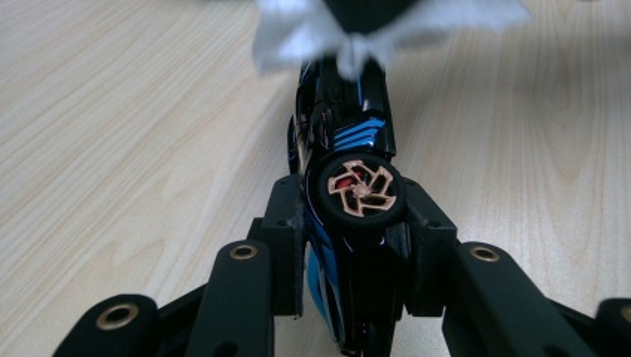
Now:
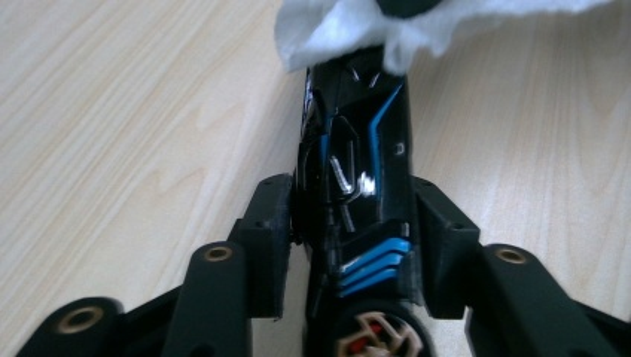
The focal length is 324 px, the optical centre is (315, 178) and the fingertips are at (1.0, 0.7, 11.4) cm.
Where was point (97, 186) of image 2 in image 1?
[45, 260]
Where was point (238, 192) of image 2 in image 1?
[198, 265]
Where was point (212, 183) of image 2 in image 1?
[171, 255]
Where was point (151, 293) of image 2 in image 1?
out of view
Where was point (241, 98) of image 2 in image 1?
[210, 168]
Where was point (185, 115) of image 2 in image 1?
[152, 184]
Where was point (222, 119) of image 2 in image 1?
[189, 188]
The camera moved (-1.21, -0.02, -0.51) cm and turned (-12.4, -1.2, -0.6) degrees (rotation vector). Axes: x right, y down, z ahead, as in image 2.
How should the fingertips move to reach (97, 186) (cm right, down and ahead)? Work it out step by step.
Same point in image 1: (45, 260)
Lens distortion: small
With the camera's turn undone = (45, 260) rotated by (12.4, 1.2, 0.6) degrees = (63, 185)
Parallax in x = 63 − 97 = -34 px
Pixels from centre = 63 − 315 = -252 px
Depth = (focal length × move right − pixels from centre × move ahead) / parallax = (324 × (-1.21) − (-252) × (-0.51)) / (-34) = (-392.04 − 128.52) / (-34) = -520.56 / (-34) = 15.3 cm
Right of the camera = (x − centre x) × depth / focal length = (97 − 315) × 15.3 / 324 = -10.3 cm
Down from the camera = (y − centre y) × depth / focal length = (186 − 178) × 15.3 / 324 = 0.4 cm
Offset = (right, down, depth) − fingertips = (-10.3, 0.4, 15.3) − (1.0, 0.7, 11.4) = (-11.3, -0.3, 3.9) cm
Between the fingers? no
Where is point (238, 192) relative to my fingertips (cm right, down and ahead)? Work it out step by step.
Same point in image 1: (198, 265)
Lens distortion: small
With the camera's turn undone = (198, 265) rotated by (12.4, 1.2, 0.6) degrees = (209, 191)
Parallax in x = 209 − 238 = -29 px
Pixels from centre = 209 − 315 = -106 px
Depth = (focal length × move right − pixels from centre × move ahead) / parallax = (324 × (-1.21) − (-106) × (-0.51)) / (-29) = (-392.04 − 54.06) / (-29) = -446.1 / (-29) = 15.4 cm
Right of the camera = (x − centre x) × depth / focal length = (238 − 315) × 15.4 / 324 = -3.7 cm
Down from the camera = (y − centre y) × depth / focal length = (192 − 178) × 15.4 / 324 = 0.7 cm
Offset = (right, down, depth) − fingertips = (-3.7, 0.7, 15.4) − (1.0, 0.7, 11.4) = (-4.7, 0.0, 4.0) cm
Between the fingers? no
